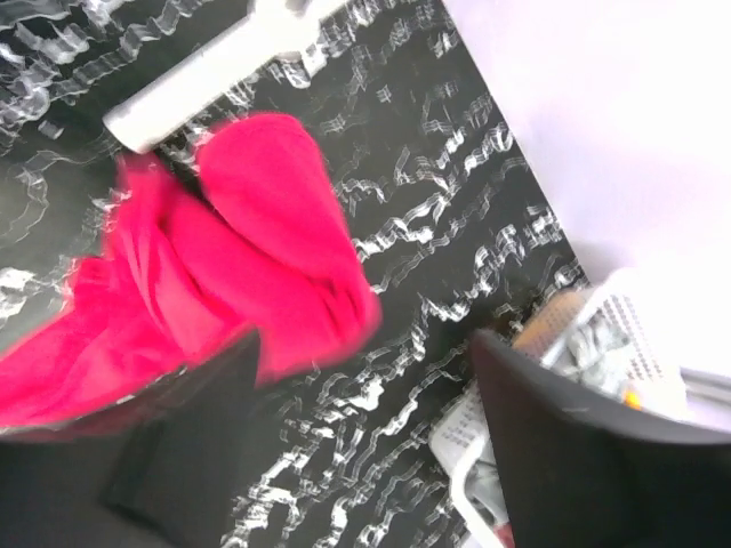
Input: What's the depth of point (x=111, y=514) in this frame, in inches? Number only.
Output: 2.4
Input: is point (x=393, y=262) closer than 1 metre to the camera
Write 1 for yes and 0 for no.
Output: 1
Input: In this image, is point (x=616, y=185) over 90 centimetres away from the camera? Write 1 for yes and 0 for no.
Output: 0
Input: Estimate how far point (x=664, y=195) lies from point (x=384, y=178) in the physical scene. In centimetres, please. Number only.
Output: 30.2
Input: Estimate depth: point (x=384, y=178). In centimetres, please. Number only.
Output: 49.6
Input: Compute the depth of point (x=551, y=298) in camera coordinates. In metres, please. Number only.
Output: 0.628
